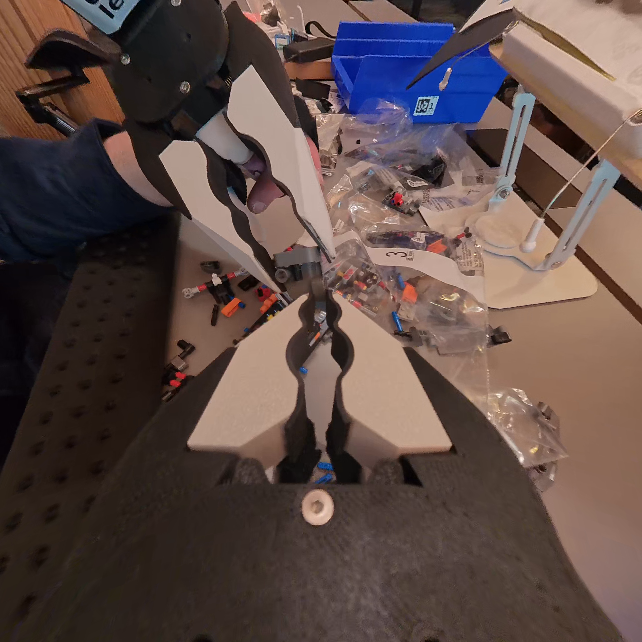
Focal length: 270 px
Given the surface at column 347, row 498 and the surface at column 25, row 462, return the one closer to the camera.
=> surface at column 347, row 498
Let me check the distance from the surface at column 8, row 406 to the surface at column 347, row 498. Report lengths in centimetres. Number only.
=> 36.9
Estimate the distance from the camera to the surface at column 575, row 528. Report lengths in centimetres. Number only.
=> 19.8
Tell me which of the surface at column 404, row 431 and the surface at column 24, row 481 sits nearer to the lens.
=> surface at column 404, row 431
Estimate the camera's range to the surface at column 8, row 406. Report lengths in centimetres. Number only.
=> 25.6
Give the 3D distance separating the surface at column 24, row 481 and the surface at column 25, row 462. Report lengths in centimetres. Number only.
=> 1.3
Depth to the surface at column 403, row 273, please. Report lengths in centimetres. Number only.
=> 29.1
